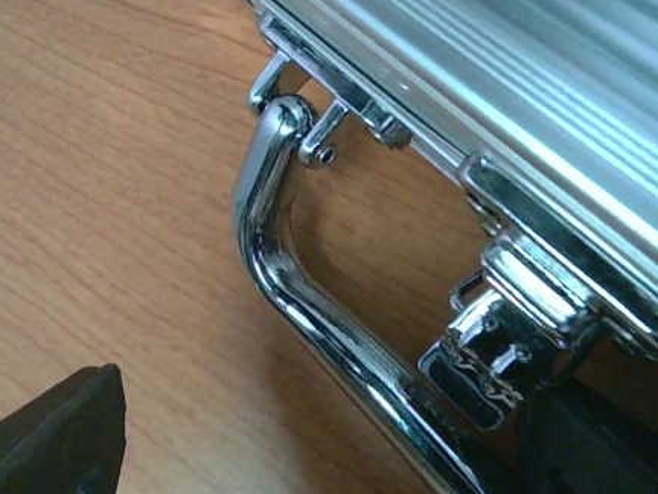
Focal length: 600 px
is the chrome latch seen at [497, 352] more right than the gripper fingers yes
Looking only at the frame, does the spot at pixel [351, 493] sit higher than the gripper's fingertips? no
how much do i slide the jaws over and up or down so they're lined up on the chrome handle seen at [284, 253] left: 0.7 centimeters / up: 1.1 centimeters
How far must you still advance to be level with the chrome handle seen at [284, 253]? 2.7 centimeters
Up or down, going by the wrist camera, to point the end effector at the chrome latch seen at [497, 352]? up
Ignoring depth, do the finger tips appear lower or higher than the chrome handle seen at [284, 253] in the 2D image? lower
